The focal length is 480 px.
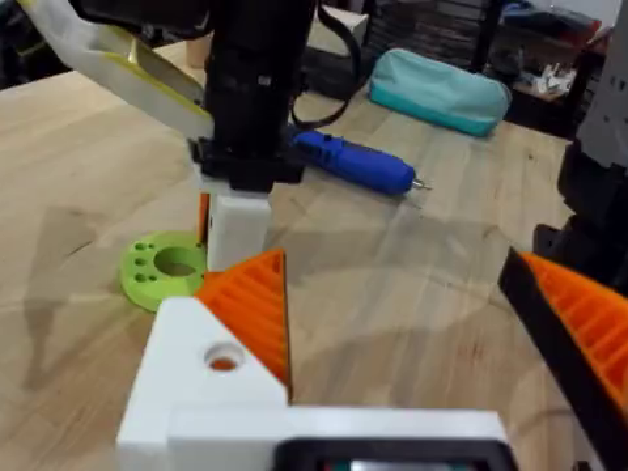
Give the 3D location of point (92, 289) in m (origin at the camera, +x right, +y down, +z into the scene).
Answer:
(-0.173, 0.042, 0.361)

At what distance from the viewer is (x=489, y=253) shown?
1.722 ft

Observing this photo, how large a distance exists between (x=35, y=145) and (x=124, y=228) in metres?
0.187

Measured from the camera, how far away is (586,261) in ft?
1.402

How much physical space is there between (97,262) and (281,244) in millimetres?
167

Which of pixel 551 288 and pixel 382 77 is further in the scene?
pixel 382 77

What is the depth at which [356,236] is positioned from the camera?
1.634 feet

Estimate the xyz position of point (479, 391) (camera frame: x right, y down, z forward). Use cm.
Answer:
(12.3, 11.6, 36.1)

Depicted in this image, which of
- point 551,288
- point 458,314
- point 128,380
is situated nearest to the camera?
point 551,288

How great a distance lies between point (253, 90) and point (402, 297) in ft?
0.787

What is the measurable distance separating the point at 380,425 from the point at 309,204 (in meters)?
0.450

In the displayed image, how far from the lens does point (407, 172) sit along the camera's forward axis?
0.570m

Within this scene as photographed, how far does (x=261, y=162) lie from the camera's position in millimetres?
285

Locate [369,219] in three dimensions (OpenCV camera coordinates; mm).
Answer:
(61, -18, 533)

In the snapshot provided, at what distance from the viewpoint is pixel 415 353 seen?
379 millimetres

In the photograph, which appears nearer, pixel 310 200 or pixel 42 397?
pixel 42 397

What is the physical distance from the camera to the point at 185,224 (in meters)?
0.454

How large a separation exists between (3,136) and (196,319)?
53.2 cm

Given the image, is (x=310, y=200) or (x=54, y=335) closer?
(x=54, y=335)

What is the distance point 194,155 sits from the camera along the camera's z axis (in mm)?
294

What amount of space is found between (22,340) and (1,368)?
0.024m

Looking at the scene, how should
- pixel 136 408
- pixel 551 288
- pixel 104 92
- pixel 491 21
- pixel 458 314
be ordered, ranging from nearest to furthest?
pixel 136 408, pixel 551 288, pixel 458 314, pixel 104 92, pixel 491 21

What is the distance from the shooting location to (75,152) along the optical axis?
52.2cm
